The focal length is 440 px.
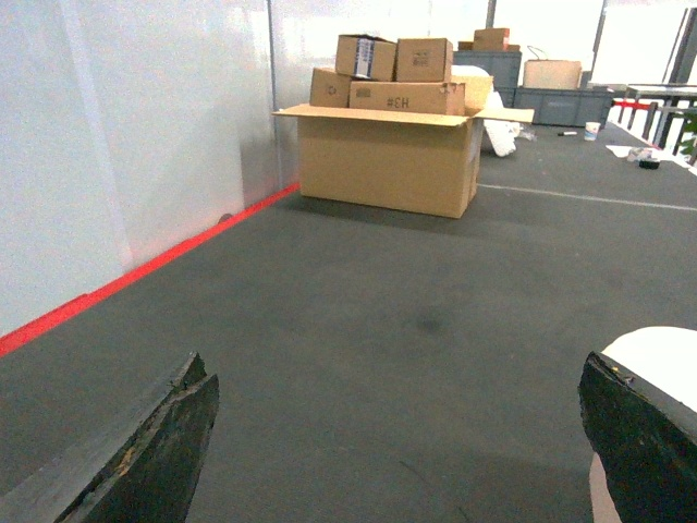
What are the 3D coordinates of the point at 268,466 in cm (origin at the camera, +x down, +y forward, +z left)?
(19.7, 43.8, 8.8)

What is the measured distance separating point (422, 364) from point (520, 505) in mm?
217

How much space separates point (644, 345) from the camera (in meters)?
0.344

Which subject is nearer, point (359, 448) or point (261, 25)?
point (359, 448)

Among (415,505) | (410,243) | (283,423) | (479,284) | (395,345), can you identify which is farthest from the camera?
(410,243)

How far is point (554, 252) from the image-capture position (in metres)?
0.943

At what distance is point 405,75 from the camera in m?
1.076

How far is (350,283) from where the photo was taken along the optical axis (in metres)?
0.793

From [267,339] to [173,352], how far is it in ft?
0.421

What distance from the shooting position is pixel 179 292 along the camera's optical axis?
2.483ft

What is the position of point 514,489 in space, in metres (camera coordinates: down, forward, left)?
(0.211, 0.417, -0.152)

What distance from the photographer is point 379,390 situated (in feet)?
1.779

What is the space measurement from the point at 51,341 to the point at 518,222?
3.285ft

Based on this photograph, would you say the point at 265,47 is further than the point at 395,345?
Yes

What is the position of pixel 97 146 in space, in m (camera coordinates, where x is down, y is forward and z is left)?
(-0.210, 0.733, 0.436)

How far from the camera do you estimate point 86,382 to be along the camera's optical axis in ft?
1.795

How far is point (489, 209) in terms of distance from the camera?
47.34 inches

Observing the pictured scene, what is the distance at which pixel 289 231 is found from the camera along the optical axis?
1.022 m

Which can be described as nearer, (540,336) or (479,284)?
(540,336)

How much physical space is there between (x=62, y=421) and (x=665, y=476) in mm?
581

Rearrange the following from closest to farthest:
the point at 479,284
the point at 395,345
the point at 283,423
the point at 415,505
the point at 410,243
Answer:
the point at 415,505
the point at 283,423
the point at 395,345
the point at 479,284
the point at 410,243

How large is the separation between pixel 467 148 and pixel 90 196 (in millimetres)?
797

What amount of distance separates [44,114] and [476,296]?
733mm
